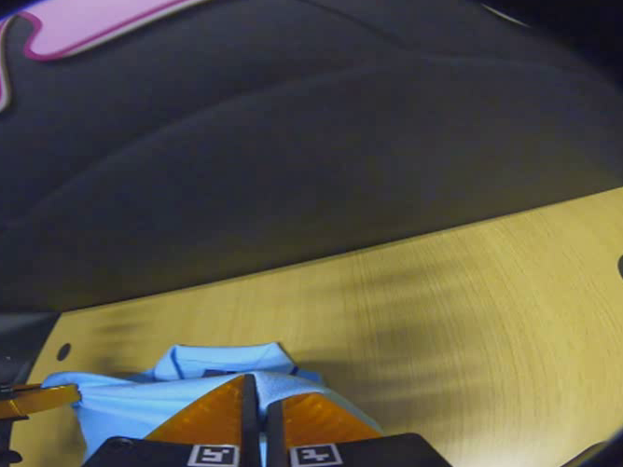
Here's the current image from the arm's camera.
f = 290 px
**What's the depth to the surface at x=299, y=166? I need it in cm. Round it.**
23 centimeters.

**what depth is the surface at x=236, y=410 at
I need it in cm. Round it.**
9 centimeters.

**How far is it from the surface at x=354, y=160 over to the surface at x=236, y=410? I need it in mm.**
216 millimeters.

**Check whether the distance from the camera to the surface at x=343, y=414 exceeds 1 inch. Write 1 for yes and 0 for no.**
1

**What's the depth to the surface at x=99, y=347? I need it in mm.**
348 millimeters.

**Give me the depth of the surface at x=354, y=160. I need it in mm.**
230 millimeters.

